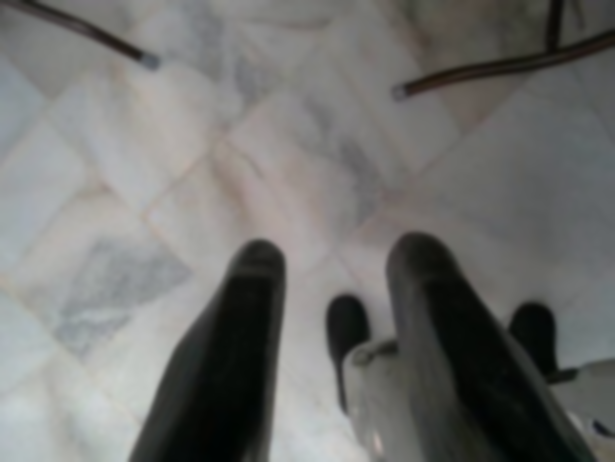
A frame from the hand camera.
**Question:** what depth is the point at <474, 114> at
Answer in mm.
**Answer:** 664 mm

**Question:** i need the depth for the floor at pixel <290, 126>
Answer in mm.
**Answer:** 672 mm

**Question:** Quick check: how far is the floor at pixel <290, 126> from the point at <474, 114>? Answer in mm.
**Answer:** 317 mm

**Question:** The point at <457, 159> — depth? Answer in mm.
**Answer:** 660 mm

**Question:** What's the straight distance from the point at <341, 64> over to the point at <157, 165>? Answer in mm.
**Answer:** 367 mm

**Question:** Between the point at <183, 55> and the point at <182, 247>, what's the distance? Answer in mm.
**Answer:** 342 mm

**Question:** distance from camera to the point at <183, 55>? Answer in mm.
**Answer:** 685 mm

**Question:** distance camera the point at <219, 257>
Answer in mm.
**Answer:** 659 mm

